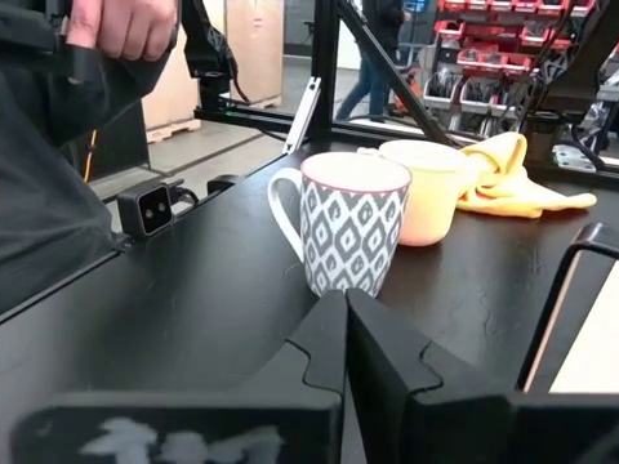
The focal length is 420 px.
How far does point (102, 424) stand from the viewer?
0.034 meters

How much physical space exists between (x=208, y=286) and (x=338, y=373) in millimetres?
307

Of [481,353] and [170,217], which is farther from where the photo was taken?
[170,217]

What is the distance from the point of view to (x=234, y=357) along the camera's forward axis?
11.22 inches

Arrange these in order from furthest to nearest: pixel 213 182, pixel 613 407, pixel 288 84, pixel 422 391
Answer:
pixel 288 84 → pixel 213 182 → pixel 422 391 → pixel 613 407

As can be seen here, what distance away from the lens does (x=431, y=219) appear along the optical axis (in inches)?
16.08

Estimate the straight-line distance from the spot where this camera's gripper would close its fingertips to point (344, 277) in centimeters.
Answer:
21.7

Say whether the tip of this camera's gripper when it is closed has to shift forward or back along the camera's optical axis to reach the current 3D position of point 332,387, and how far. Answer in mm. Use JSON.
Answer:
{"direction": "back", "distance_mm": 50}

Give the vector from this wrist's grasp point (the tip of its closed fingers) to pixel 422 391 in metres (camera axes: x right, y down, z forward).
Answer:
(0.007, 0.003, -0.051)

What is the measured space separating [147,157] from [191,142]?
0.588 meters

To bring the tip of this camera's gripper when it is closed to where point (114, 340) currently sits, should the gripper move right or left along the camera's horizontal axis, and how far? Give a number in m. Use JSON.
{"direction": "left", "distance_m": 0.147}

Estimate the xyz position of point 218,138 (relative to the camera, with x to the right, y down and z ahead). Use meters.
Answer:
(-0.749, -0.766, 3.428)

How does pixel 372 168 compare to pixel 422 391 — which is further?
pixel 372 168

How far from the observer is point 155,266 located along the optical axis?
0.377 metres

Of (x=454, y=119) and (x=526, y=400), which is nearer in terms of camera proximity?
(x=526, y=400)

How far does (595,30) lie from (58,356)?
0.652 meters

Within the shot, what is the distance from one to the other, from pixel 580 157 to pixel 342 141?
386 mm

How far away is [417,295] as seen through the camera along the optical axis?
360mm

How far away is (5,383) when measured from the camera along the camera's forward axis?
0.252m

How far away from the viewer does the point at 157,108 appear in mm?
3007

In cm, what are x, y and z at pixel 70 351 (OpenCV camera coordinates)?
(-16.3, 8.1, 28.0)

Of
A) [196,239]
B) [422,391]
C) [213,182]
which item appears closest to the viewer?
[422,391]

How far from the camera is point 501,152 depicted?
0.575 m

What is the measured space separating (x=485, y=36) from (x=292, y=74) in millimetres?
2731

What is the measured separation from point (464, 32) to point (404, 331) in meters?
2.409

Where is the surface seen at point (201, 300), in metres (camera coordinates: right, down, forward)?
(-0.087, 0.056, 0.337)

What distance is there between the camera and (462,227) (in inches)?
18.89
